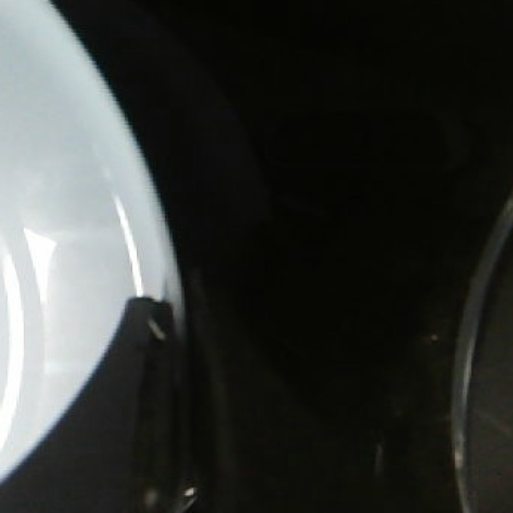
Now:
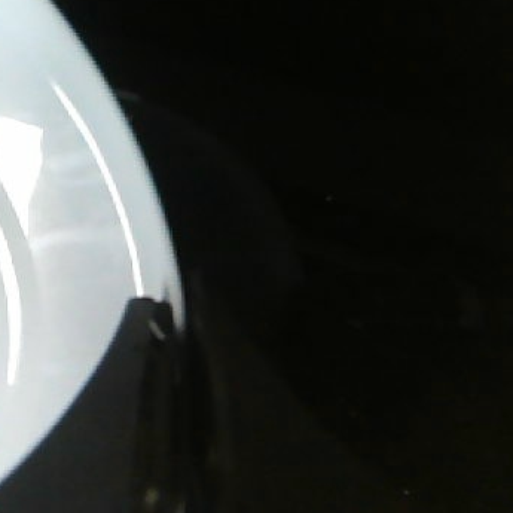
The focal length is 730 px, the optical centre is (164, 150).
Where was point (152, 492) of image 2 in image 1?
on the gripper
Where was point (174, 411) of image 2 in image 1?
on the gripper
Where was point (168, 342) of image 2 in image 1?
on the gripper
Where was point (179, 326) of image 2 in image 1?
on the gripper
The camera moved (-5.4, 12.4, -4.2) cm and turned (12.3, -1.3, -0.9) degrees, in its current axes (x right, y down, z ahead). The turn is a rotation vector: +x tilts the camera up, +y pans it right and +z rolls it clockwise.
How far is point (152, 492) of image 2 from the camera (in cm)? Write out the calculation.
Match in image 1: it moves with the camera, so can't triangulate
Estimated depth ~ 6.6 cm
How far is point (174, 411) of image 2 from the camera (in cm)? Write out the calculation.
Match in image 1: it moves with the camera, so can't triangulate
Estimated depth ~ 9.2 cm
